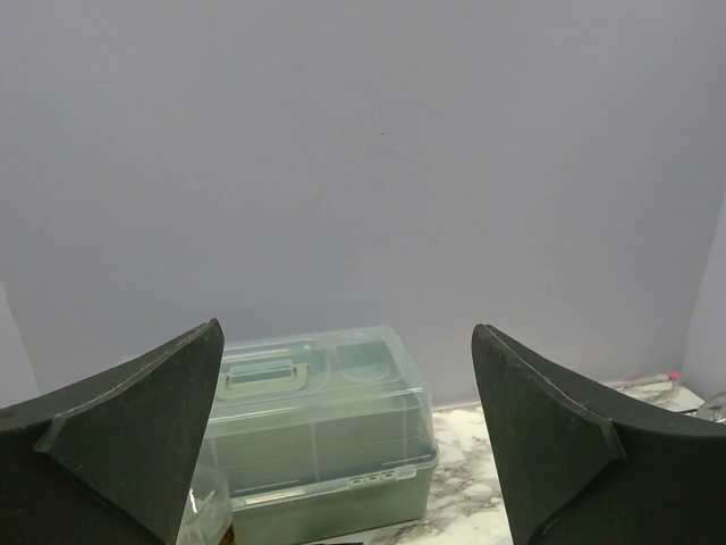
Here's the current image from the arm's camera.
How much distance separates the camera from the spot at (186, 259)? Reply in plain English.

67.3 cm, roughly.

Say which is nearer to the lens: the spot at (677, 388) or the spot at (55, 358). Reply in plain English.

That would be the spot at (55, 358).

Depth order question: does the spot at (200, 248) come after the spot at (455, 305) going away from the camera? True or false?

False

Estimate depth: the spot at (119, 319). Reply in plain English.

Around 68.5 cm.

